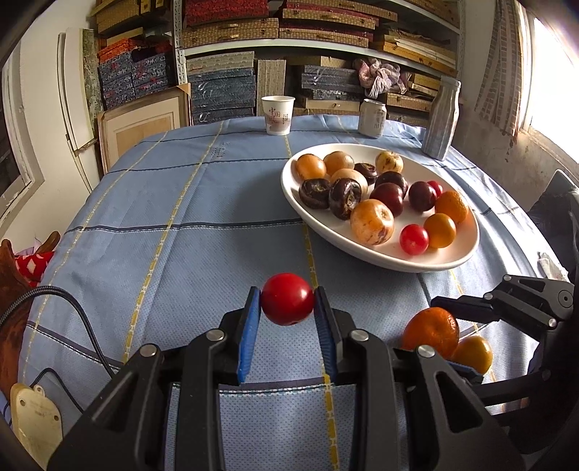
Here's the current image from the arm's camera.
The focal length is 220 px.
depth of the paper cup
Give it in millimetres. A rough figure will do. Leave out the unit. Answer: 406
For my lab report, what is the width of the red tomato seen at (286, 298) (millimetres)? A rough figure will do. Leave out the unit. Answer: 28
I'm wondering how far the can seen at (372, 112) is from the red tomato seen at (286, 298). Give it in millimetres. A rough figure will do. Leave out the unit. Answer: 489
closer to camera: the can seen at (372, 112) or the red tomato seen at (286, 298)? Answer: red tomato
